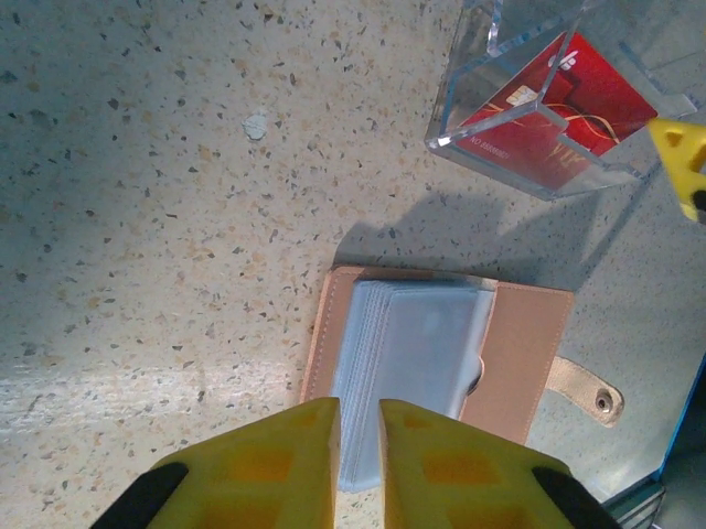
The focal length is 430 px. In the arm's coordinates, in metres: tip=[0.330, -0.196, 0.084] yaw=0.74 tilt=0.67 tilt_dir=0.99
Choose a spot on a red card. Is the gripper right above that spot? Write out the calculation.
Red card: pixel (603, 110)
Spot straight below the gripper: (231, 310)
Error right in the picture ≈ 0.148 m
Error up in the picture ≈ 0.067 m
Picture right, in the arm's axes = (cos(yaw), sin(yaw)) = (cos(0.74), sin(0.74)) = (0.738, 0.674)
Picture up, in the arm's axes = (-sin(yaw), cos(yaw)) = (-0.674, 0.738)
Move = error right · picture right + error up · picture up = 0.148 · (0.738, 0.674) + 0.067 · (-0.674, 0.738) = (0.064, 0.149) m
Goal = tip + move = (0.330, -0.196) + (0.064, 0.149) = (0.394, -0.047) m
Distance to move = √(0.064² + 0.149²) = 0.162 m
Lined up (within 0.02 m)? 0.162 ≥ 0.02, so no
